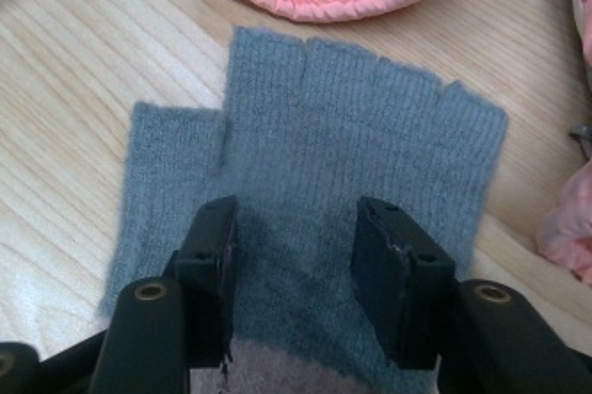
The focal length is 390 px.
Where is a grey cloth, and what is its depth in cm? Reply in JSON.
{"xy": [342, 126], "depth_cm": 11.2}
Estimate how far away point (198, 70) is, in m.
0.137
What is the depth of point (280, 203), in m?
0.102
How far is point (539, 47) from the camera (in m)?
0.141
